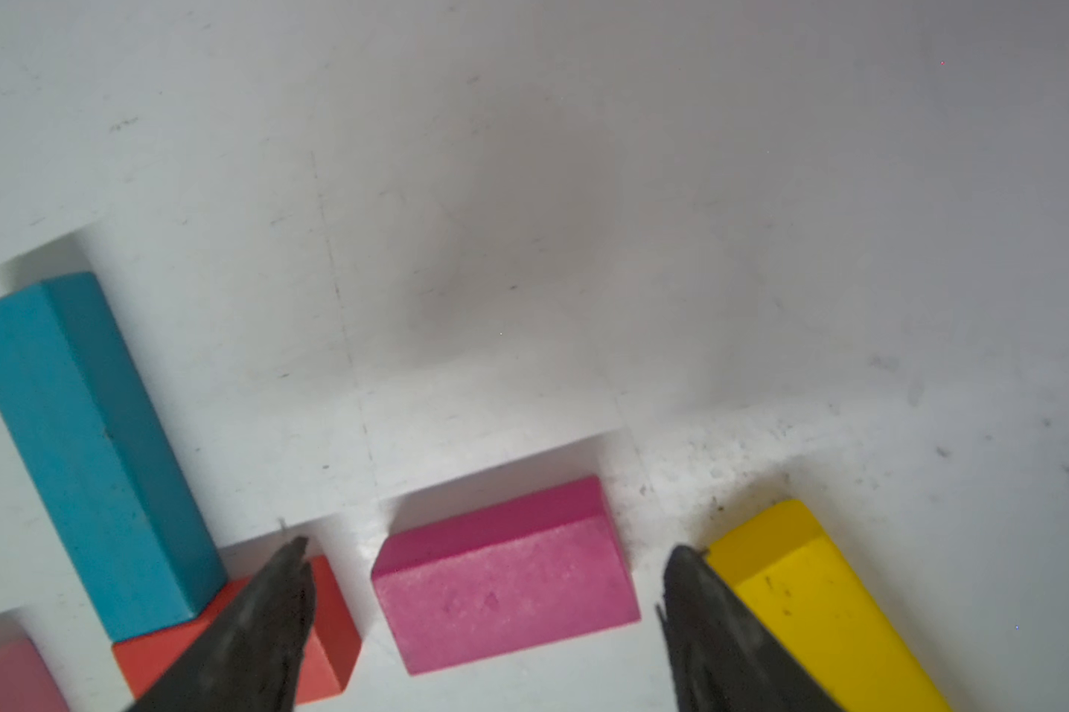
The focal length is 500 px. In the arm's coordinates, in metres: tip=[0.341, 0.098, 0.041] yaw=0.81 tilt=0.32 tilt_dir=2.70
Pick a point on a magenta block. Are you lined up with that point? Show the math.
Magenta block: at (505, 579)
Spot straight below the gripper: (485, 479)
Error right in the picture: about 0.005 m
Error up in the picture: about -0.016 m
Picture right, in the arm's axes = (cos(yaw), sin(yaw)) = (cos(0.81), sin(0.81)) = (0.689, 0.724)
Picture up, in the arm's axes = (-sin(yaw), cos(yaw)) = (-0.724, 0.689)
Move = error right * picture right + error up * picture up = 0.005 * (0.689, 0.724) + (-0.016) * (-0.724, 0.689) = (0.015, -0.007) m
New position = tip + move = (0.341, 0.098) + (0.015, -0.007) = (0.356, 0.091) m
Distance to move = sqrt(0.015^2 + (-0.007)^2) = 0.017 m
Lined up (within 0.02 m)? 0.017 < 0.02, so yes
